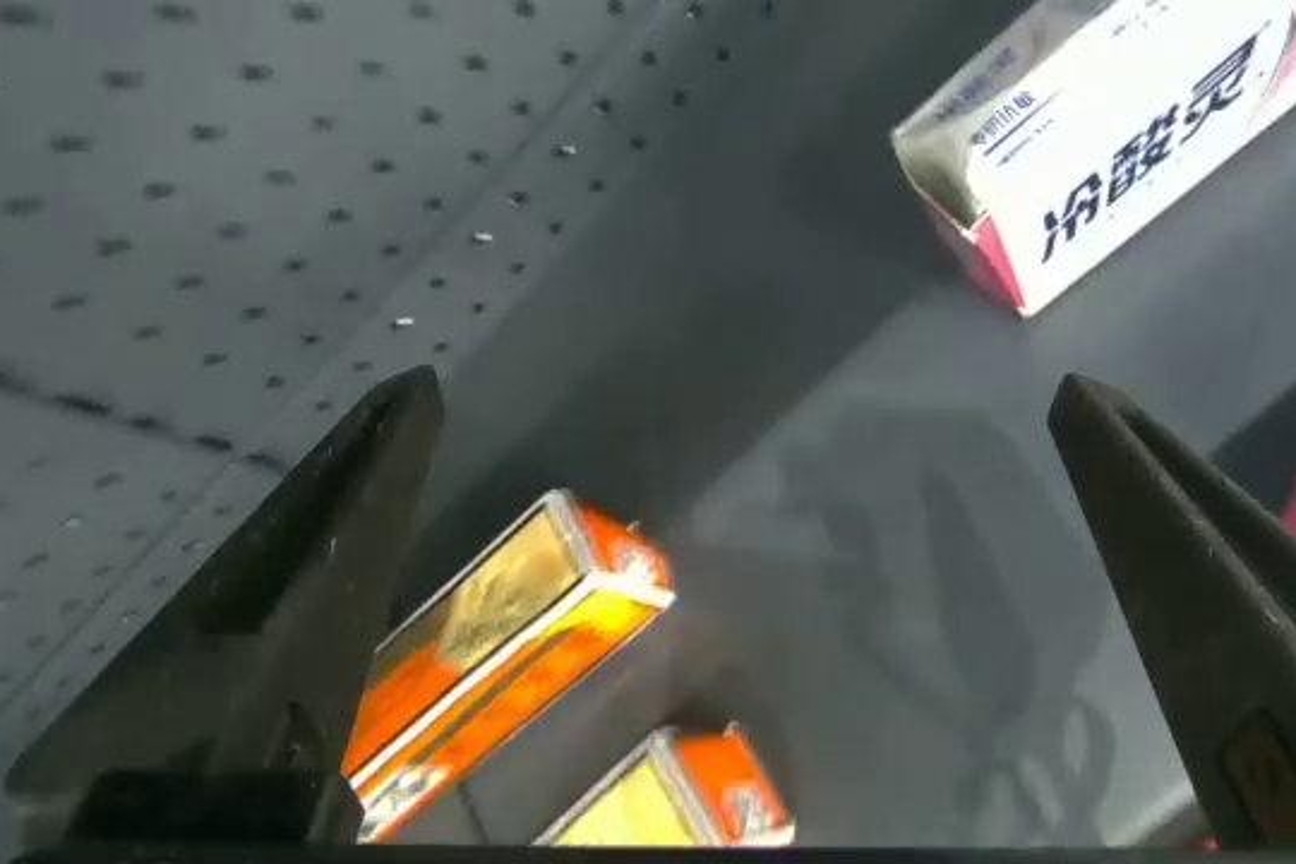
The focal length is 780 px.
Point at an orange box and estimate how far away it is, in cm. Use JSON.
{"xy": [565, 589], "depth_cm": 24.1}
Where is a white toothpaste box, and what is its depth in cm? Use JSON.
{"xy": [1119, 92], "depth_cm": 18.6}
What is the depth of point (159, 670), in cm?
7.3
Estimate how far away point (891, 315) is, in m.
0.27
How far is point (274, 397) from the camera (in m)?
0.32
